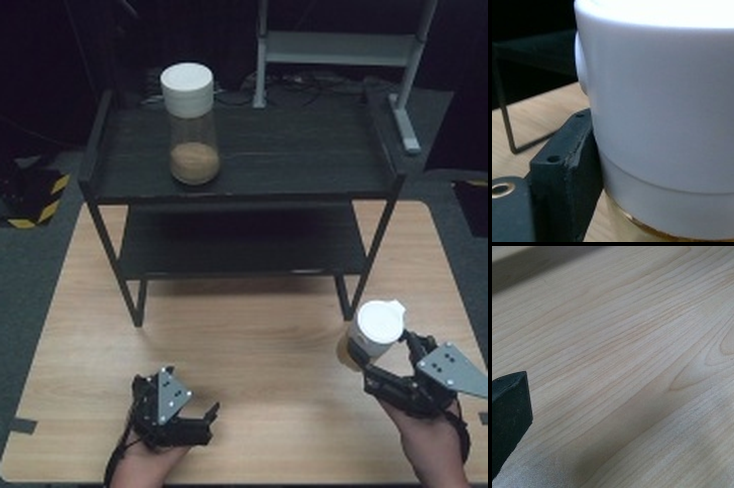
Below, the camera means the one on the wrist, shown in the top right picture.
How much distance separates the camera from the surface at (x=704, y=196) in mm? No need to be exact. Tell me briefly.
About 66 mm from the camera.

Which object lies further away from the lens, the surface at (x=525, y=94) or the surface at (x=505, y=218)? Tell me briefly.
The surface at (x=525, y=94), I'd say.

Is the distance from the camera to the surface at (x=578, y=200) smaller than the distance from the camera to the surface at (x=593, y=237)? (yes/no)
yes

